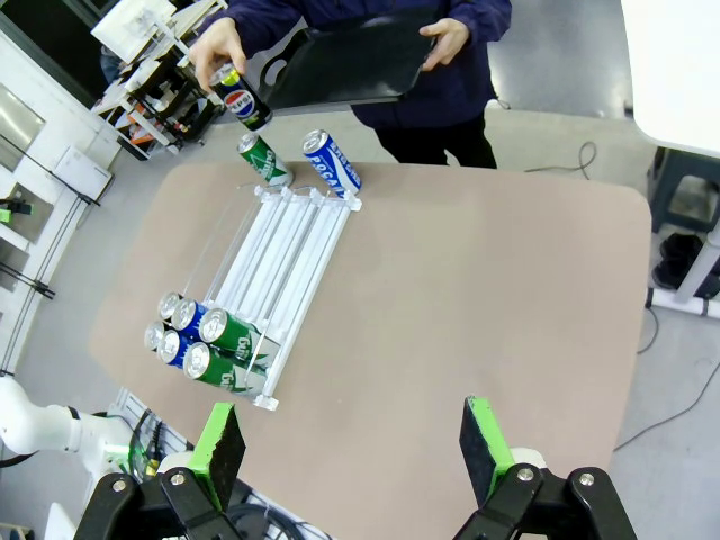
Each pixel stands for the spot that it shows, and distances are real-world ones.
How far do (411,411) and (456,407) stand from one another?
0.197 ft

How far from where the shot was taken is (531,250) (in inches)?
21.04

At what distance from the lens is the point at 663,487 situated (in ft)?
3.033

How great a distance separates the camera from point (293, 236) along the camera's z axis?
73.3 cm

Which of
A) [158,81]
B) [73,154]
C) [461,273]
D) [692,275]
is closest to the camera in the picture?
[461,273]

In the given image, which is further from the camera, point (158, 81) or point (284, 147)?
point (158, 81)

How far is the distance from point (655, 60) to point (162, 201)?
125.1 cm

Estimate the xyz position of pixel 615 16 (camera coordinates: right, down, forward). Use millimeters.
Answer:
(1563, -1619, 1764)

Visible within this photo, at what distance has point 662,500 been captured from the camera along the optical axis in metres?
0.907

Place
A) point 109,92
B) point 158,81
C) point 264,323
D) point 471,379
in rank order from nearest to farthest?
point 471,379 < point 264,323 < point 158,81 < point 109,92

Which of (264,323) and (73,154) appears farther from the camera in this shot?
(73,154)

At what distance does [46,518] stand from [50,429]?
9.124 feet

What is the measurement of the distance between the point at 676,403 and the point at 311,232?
1.269 m

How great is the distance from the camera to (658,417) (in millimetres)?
1031

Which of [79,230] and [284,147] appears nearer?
[284,147]

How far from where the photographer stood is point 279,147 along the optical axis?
241.8 cm

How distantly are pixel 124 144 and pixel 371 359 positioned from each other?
144.22 inches

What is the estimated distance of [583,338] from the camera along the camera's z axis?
0.456 m

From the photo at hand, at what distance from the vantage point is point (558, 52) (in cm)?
182.5

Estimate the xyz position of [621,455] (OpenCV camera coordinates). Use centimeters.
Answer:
(84.3, 56.4, 104.5)

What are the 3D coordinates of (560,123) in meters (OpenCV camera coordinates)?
(0.928, -0.730, 1.644)

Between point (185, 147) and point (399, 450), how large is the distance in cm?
321.7

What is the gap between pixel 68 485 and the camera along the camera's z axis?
2.121 meters
